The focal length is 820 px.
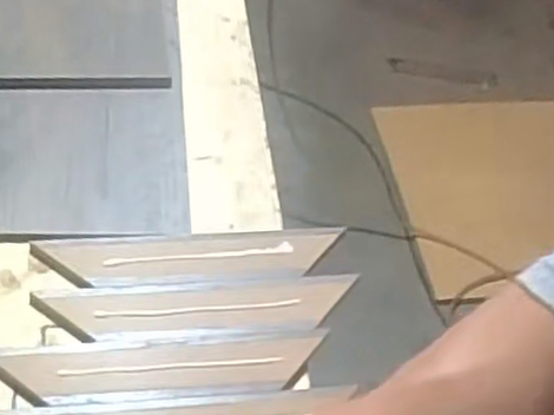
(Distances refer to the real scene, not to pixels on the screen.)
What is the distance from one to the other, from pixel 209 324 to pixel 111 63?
279 millimetres

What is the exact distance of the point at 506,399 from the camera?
36.6 cm

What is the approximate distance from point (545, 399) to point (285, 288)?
0.239m

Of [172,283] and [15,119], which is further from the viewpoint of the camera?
[15,119]

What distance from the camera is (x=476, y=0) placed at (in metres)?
2.725

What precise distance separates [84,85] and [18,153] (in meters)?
0.105

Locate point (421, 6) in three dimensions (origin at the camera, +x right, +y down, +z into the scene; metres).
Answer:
(0.425, -0.596, 2.636)

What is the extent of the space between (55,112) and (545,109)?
1.768m

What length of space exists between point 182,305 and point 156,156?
0.148 m

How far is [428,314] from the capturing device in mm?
1629

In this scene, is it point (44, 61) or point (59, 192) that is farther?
point (44, 61)

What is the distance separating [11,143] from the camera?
25.02 inches

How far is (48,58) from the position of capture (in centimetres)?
70.3

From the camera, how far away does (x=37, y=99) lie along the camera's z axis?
68.8 cm

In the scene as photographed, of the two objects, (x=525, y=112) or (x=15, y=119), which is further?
(x=525, y=112)

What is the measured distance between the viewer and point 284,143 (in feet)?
6.575

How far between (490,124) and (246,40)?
1465mm

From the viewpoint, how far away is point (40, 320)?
532mm

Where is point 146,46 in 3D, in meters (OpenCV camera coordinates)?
(-0.117, -0.142, 0.743)

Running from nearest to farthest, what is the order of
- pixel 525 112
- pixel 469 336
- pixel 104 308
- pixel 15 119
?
pixel 469 336 < pixel 104 308 < pixel 15 119 < pixel 525 112

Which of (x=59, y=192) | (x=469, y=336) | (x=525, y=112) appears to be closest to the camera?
(x=469, y=336)

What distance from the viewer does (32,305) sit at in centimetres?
53.9

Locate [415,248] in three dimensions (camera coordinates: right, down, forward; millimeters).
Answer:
(295, 92, 1825)
